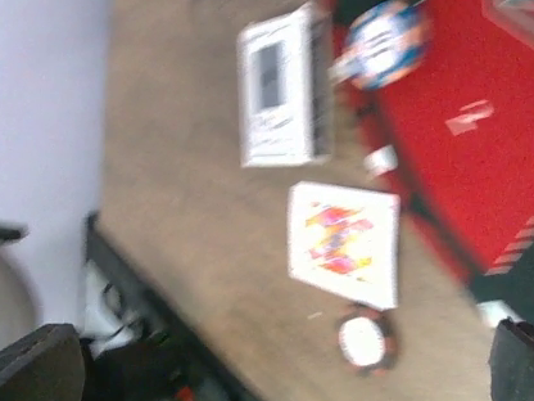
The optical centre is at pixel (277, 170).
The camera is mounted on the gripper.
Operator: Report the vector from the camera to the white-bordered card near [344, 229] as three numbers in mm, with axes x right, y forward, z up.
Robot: (39, 293, -34)
